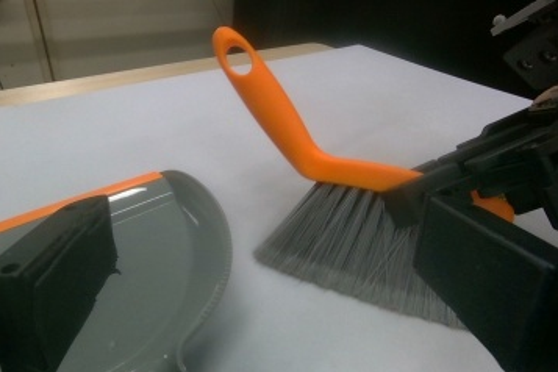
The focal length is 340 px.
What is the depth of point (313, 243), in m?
0.21
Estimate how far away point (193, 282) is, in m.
0.20
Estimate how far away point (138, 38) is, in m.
1.46
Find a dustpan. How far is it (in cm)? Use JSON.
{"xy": [157, 299], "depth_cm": 18.5}
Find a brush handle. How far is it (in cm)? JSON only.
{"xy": [321, 168], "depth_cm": 20.2}
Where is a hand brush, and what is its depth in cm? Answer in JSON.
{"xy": [338, 246], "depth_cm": 20.6}
